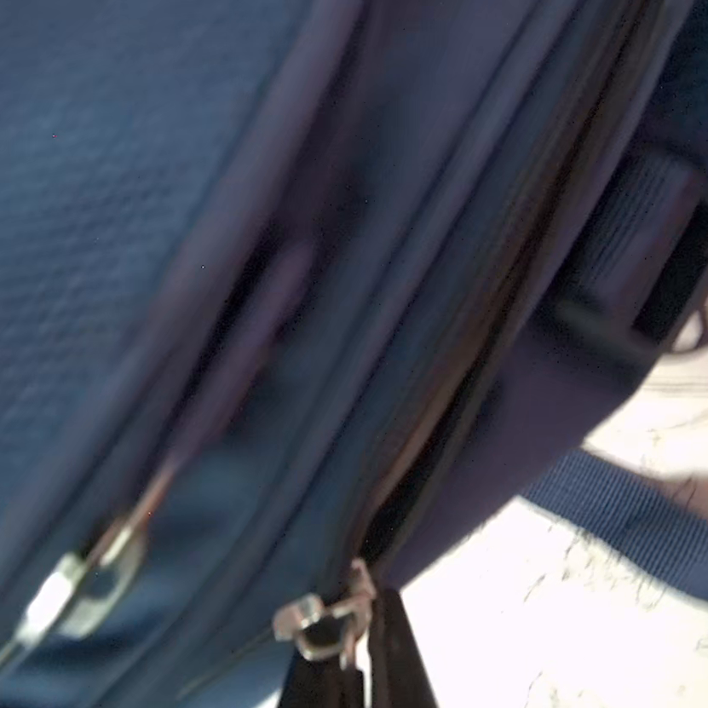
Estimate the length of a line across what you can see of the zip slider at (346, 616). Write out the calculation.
Physical size ≈ 1.3 cm
Endpoints: (297, 649), (376, 598)
Size in pixels = √((376 − 297)² + (649 − 598)²) = 94 px
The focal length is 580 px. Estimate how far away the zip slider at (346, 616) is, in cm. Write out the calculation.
Distance = focal length × physical size / size in pixels = 580 × 1.3 / 94 = 8.0 cm
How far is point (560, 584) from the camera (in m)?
0.19
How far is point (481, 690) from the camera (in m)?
0.20
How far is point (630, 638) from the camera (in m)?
0.19
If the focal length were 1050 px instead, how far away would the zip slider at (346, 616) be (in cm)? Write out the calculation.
Distance = focal length × physical size / size in pixels = 1050 × 1.3 / 94 = 14.5 cm
